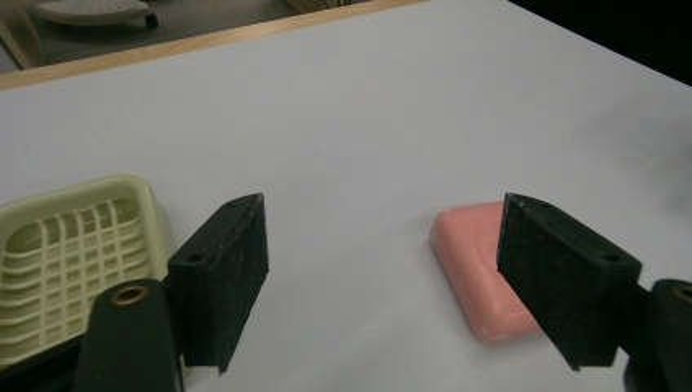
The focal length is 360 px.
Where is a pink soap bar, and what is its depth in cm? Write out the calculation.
Position in the image: (464, 232)
Opposite edges: (462, 207), (500, 339)
Size in pixels = sqrt((500 - 462)**2 + (339 - 207)**2) = 137 px
Actual size ~ 7.6 cm
Distance = focal length * actual size / size in pixels = 360 * 7.6 / 137 = 20.0 cm
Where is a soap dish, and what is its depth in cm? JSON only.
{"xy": [85, 237], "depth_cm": 19.9}
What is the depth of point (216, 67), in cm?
34.8
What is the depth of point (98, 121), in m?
0.286
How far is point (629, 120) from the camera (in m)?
0.339
